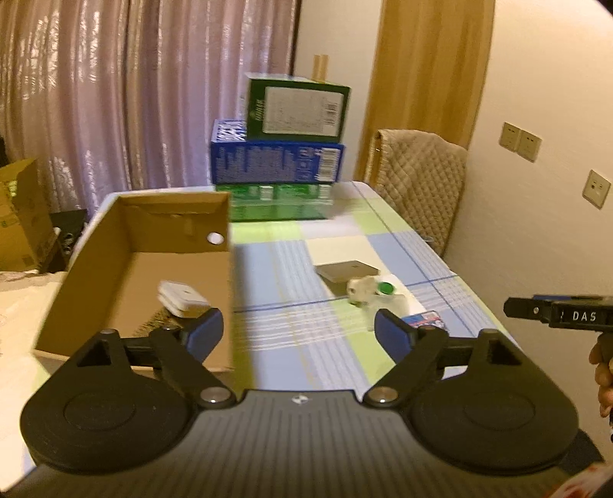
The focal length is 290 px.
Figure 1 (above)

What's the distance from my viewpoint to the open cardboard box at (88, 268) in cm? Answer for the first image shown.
32.0
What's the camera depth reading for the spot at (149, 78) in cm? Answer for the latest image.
111.0
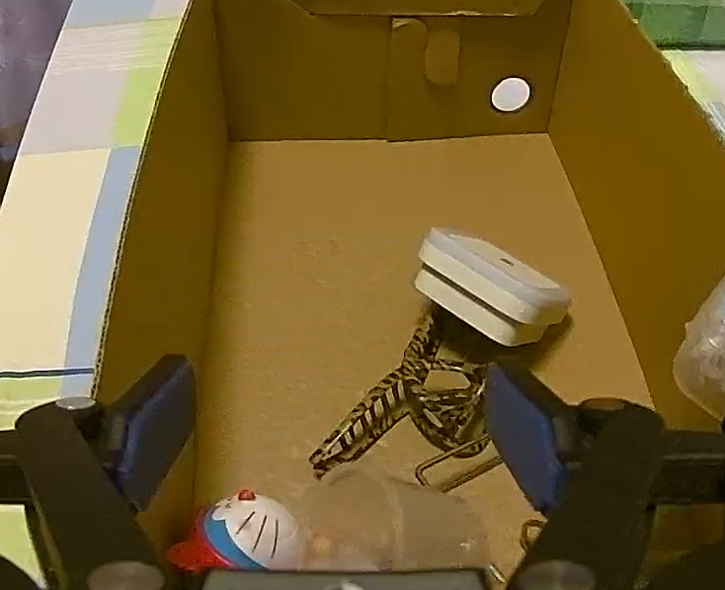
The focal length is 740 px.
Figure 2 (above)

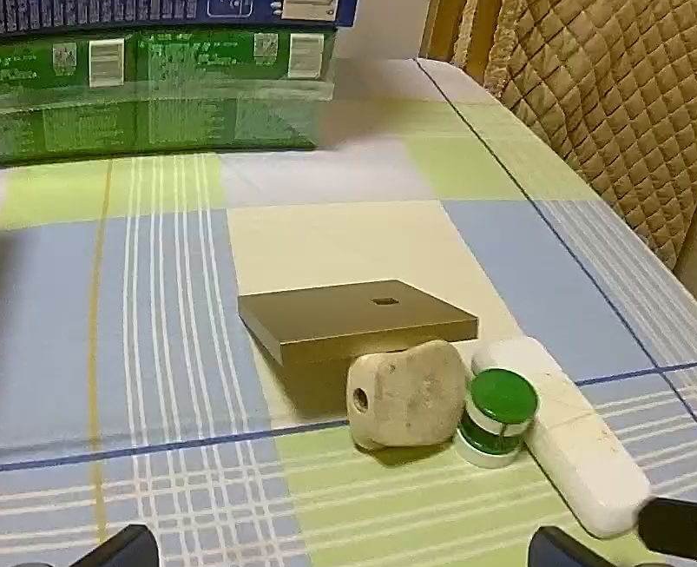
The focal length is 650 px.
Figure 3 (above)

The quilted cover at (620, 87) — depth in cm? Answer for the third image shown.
69.3
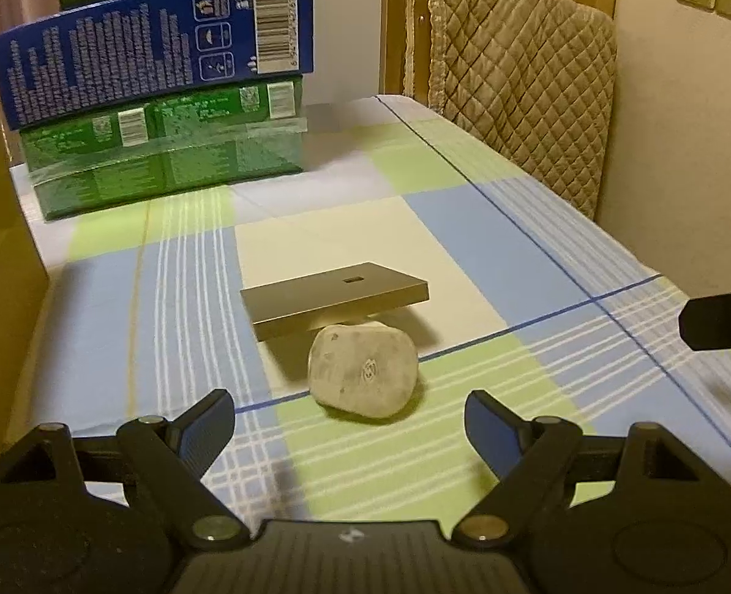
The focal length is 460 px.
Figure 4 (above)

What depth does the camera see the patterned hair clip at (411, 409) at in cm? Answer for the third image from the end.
32.1
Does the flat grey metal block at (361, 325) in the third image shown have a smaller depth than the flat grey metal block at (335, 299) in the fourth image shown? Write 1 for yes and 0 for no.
0
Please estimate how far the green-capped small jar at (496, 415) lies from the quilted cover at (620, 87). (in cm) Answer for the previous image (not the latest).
58.5
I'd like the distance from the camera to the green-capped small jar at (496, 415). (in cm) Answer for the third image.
25.4
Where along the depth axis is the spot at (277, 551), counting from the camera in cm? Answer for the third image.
22.3
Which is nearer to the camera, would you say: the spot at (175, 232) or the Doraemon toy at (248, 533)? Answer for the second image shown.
Doraemon toy at (248, 533)
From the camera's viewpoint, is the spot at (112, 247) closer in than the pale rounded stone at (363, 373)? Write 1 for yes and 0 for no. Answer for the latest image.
0
